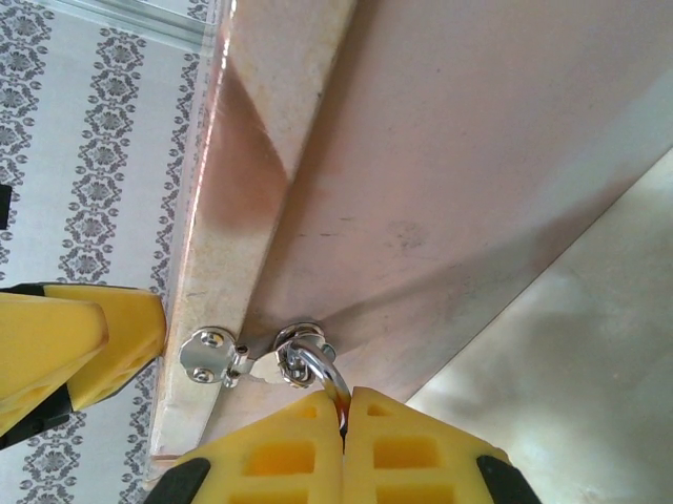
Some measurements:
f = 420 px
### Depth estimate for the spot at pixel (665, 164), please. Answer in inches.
3.2

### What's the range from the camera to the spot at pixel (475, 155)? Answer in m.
0.071

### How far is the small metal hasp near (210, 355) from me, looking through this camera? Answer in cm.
9.1

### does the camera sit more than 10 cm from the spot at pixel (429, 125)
no

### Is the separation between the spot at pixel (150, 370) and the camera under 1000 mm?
yes

